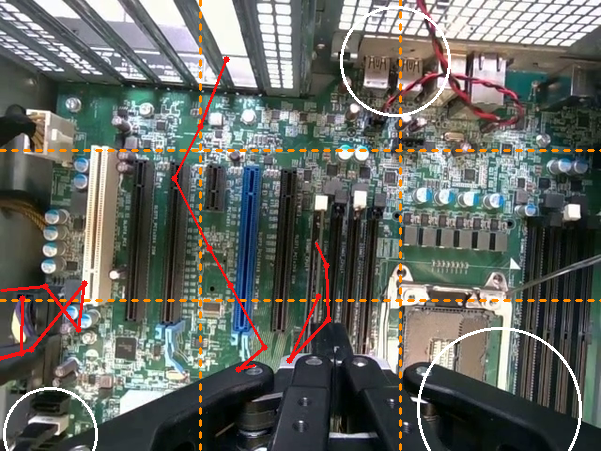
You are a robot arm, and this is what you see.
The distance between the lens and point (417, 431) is 75 millimetres.
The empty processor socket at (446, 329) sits 211 millimetres from the camera.
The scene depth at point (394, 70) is 201 millimetres.
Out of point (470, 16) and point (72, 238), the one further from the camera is point (72, 238).
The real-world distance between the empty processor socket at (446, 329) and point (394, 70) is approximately 148 millimetres.
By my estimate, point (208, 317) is 212 millimetres from the camera.
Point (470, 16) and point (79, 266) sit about 235 millimetres from each other.
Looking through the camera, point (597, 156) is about 213 millimetres away.
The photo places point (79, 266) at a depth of 210 millimetres.
